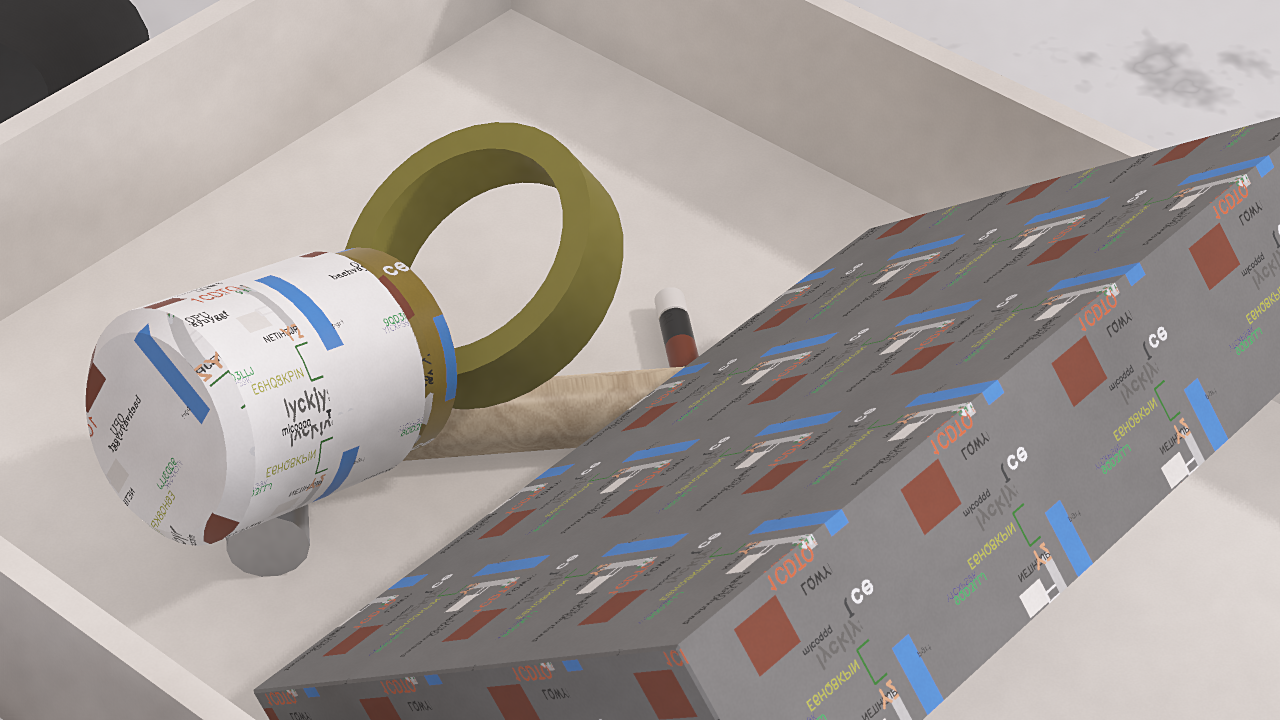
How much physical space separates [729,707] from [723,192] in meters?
0.447

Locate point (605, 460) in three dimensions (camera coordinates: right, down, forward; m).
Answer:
(-0.011, 0.031, 0.909)

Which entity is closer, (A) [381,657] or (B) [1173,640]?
(A) [381,657]

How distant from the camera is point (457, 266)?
43.00 inches

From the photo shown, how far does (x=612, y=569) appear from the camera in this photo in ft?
2.588

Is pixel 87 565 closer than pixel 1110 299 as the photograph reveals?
No

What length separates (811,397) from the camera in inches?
33.56

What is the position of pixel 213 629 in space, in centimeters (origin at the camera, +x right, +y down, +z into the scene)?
(-13.7, 8.7, 95.1)

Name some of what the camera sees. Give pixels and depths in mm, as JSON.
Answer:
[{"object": "jar", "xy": [268, 391], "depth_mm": 886}]

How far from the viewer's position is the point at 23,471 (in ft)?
3.304

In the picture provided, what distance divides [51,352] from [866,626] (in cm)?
42.3

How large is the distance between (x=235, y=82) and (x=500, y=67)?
12.6cm

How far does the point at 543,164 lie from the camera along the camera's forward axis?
985 mm

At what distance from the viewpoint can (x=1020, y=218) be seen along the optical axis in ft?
3.048

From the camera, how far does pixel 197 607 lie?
0.958 meters

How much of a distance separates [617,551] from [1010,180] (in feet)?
1.064

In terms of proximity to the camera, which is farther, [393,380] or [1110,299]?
[393,380]

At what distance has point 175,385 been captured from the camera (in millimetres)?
888
